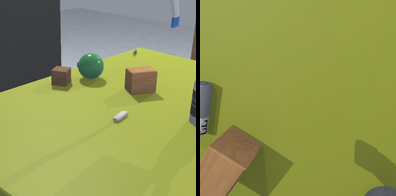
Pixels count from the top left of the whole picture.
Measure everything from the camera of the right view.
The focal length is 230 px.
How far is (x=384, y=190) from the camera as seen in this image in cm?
21.8

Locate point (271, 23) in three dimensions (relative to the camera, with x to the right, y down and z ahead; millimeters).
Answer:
(-22, -64, 199)

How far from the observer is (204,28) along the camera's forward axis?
0.21 metres

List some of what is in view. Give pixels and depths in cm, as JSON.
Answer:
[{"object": "battery", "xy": [201, 108], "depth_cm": 21.7}, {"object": "block", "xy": [222, 164], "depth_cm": 19.1}]

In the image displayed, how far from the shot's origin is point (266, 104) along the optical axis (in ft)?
0.72

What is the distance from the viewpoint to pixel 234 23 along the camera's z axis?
0.20 m

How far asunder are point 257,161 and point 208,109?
7.1cm

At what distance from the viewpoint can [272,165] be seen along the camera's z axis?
23.8cm

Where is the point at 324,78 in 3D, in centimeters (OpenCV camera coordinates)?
(2.5, -1.8, 20.5)

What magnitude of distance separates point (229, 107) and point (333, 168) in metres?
0.12

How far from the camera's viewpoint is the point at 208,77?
22.2 centimetres

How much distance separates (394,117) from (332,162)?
75 mm

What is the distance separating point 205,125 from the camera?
0.739 ft

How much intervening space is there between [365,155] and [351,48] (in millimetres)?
106

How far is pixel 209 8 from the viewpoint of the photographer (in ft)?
0.67
